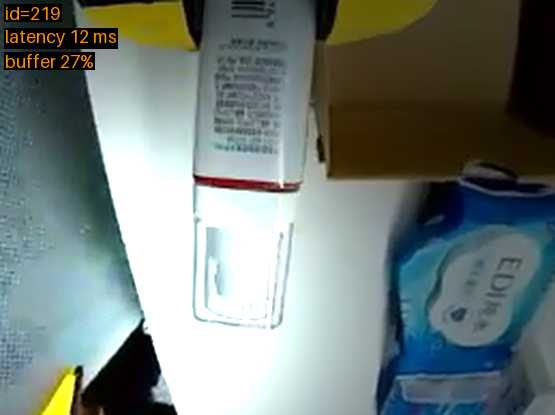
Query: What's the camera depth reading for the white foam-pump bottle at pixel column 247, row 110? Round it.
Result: about 10 centimeters
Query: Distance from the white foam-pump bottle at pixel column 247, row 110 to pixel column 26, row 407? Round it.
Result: about 29 centimeters
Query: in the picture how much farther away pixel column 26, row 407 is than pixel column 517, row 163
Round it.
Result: about 7 centimeters
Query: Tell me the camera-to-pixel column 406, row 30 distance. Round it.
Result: about 24 centimeters
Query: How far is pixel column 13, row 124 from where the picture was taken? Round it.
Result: about 25 centimeters
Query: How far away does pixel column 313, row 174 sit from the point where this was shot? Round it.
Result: about 29 centimeters
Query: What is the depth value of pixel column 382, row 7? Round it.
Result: about 9 centimeters
